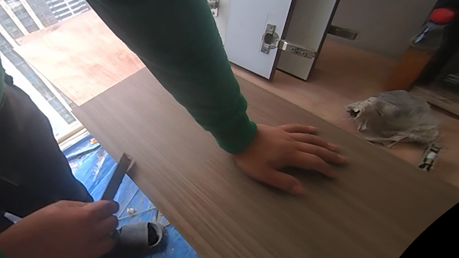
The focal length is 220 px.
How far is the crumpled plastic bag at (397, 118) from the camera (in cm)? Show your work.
Edges: (354, 121), (434, 115)
Physical span ≈ 15.3 cm
Span in the image = √((434 - 354)² + (121 - 115)²) = 80 px
Distance from the camera = focal length × physical span / span in the image = 220 × 15.3 / 80 = 42.1 cm
